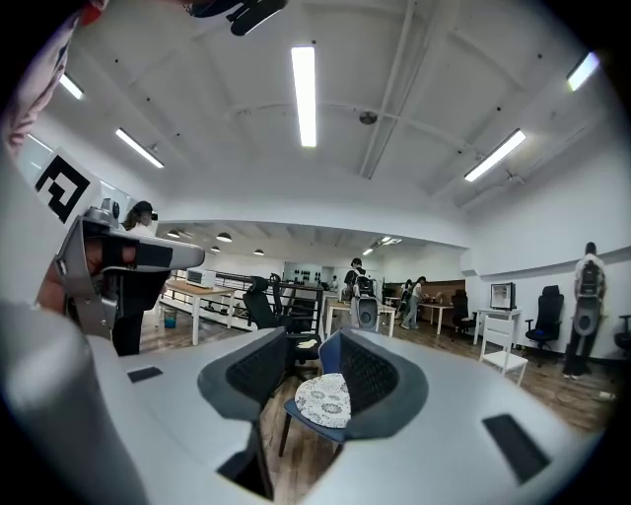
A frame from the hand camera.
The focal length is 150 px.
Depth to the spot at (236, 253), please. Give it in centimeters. 584.4cm, roughly.
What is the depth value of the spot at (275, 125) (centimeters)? It's about 201.6cm away.
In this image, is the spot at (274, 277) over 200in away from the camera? Nope.
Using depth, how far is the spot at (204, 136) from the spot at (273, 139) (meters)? It's about 1.479m.
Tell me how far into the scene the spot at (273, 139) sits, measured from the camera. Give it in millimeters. I'd say 2319mm.
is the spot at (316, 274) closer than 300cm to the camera Nope.
